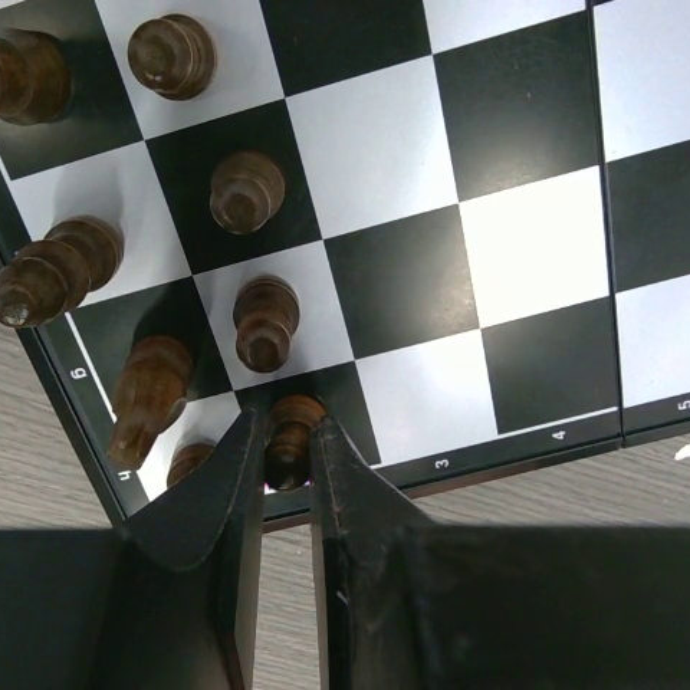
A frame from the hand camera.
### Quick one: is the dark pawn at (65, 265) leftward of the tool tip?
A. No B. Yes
B

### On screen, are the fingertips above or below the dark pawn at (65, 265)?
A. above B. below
B

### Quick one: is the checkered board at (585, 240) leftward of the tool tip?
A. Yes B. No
B

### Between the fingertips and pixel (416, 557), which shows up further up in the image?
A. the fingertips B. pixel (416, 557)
A

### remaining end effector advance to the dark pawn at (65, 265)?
0.006 meters

